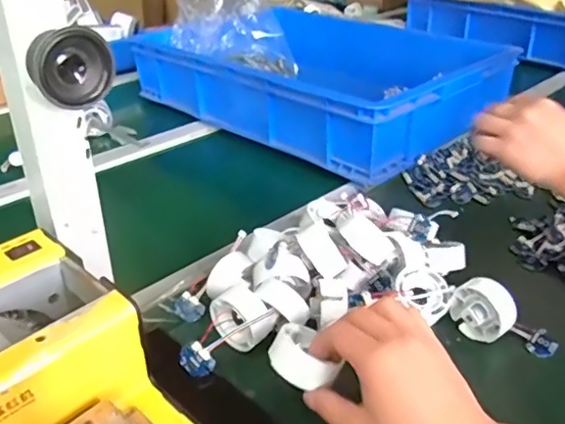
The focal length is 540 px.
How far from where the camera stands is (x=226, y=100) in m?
0.890

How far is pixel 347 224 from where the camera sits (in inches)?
22.39

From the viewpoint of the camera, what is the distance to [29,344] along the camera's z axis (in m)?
0.299

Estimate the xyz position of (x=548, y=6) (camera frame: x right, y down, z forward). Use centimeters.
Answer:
(59.0, -45.6, 119.2)

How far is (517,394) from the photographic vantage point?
46.2 cm

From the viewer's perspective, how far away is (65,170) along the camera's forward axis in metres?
0.416

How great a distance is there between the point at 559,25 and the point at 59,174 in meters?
1.123

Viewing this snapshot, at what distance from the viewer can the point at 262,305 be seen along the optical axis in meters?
0.476

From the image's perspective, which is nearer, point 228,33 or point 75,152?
point 75,152

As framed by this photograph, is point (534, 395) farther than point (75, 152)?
Yes

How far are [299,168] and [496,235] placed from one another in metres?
0.303

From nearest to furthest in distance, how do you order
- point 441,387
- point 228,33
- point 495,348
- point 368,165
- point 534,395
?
point 441,387 → point 534,395 → point 495,348 → point 368,165 → point 228,33

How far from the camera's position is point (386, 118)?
696 millimetres

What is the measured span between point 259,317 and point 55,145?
216mm

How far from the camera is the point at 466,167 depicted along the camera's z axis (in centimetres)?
78.1

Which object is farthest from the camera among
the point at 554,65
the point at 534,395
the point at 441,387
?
the point at 554,65

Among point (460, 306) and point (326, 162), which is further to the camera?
point (326, 162)

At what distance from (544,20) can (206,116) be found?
30.56 inches

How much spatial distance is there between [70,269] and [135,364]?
0.081 metres

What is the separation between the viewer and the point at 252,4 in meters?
1.079

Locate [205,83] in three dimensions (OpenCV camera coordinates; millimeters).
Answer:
(-131, -217, 917)

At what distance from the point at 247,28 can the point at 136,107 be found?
291mm

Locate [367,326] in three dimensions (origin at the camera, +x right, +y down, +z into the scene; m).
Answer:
(0.059, 0.079, 0.377)
